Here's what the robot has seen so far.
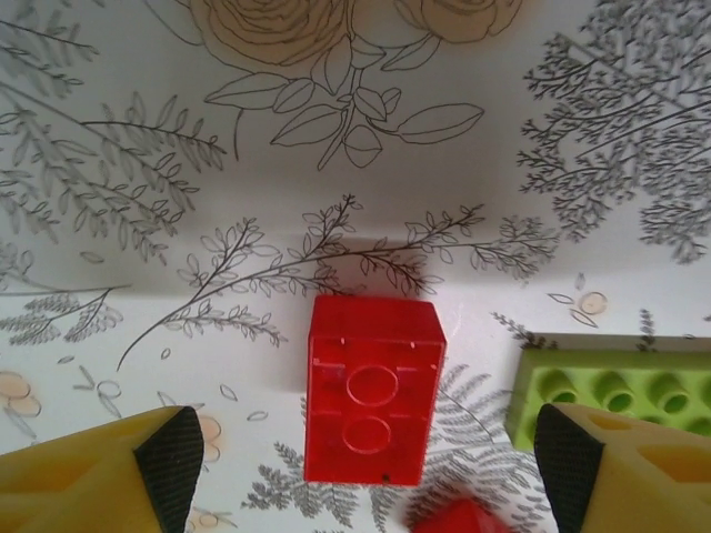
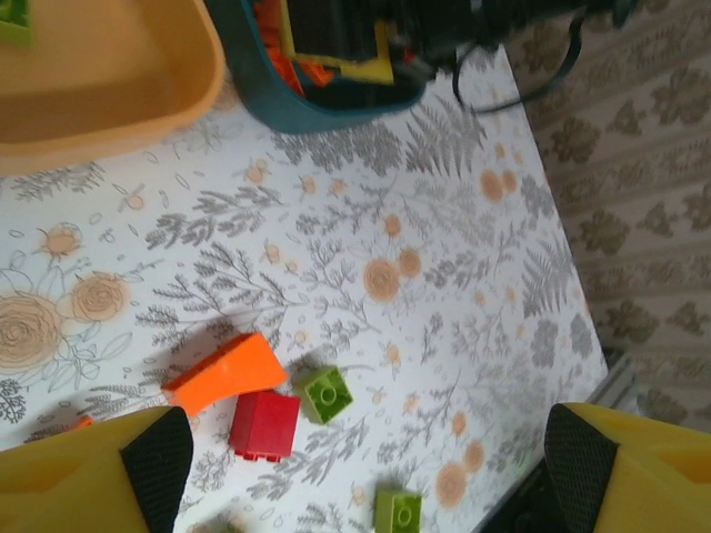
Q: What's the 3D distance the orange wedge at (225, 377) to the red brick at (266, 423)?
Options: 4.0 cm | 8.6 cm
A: 4.0 cm
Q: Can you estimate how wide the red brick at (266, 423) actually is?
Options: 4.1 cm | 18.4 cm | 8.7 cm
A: 4.1 cm
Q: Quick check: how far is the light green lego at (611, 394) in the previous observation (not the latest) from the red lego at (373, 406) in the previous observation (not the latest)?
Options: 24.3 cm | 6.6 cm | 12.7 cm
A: 6.6 cm
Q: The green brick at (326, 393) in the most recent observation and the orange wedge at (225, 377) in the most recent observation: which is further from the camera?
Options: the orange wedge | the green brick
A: the green brick
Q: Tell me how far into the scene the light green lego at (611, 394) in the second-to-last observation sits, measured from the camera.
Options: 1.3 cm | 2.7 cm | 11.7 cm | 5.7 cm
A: 11.7 cm
